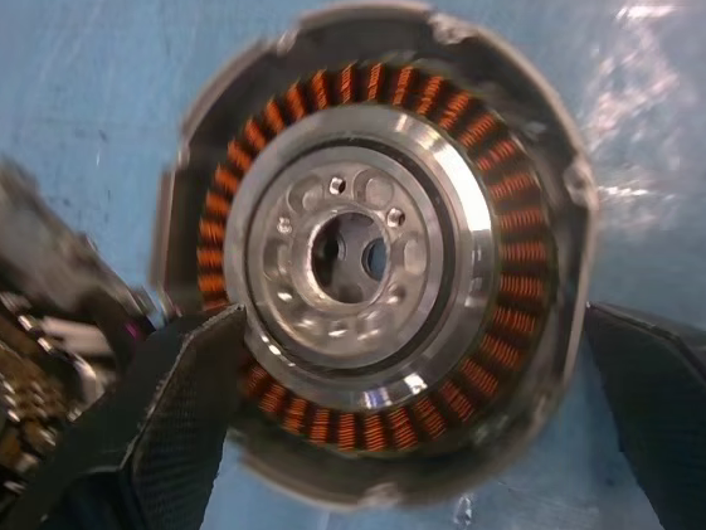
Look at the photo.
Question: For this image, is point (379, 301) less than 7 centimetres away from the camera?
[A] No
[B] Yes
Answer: [A] No

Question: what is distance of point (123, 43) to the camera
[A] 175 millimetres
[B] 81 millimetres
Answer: [A] 175 millimetres

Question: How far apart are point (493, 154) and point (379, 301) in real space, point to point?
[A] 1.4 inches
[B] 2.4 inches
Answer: [A] 1.4 inches

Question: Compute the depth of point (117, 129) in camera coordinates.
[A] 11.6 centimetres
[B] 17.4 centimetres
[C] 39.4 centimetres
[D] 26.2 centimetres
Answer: [B] 17.4 centimetres

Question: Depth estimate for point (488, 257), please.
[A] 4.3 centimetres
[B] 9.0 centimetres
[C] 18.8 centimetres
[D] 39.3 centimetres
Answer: [B] 9.0 centimetres

